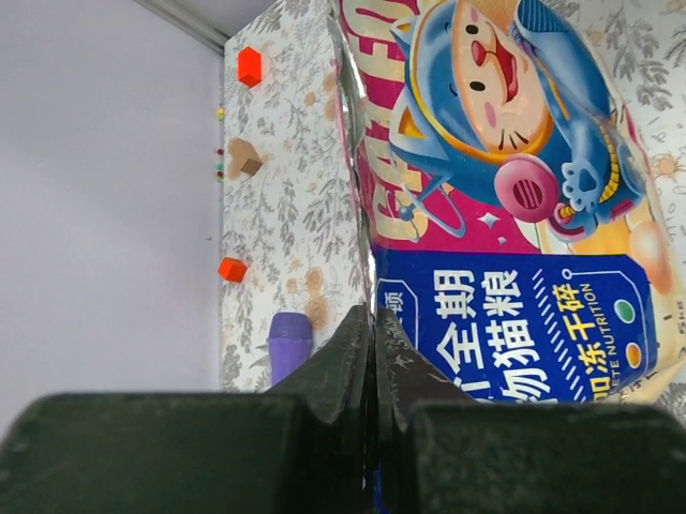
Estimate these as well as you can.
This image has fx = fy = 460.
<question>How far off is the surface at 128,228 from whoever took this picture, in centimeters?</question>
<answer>about 62.0 cm</answer>
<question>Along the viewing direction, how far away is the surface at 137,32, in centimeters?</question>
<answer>about 71.4 cm</answer>
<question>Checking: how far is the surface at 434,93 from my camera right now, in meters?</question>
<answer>about 0.185 m</answer>
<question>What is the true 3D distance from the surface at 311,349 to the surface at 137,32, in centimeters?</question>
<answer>about 55.1 cm</answer>
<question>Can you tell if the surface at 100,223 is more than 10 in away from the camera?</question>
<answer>yes</answer>
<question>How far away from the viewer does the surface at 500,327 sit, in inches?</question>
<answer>about 6.7 in</answer>
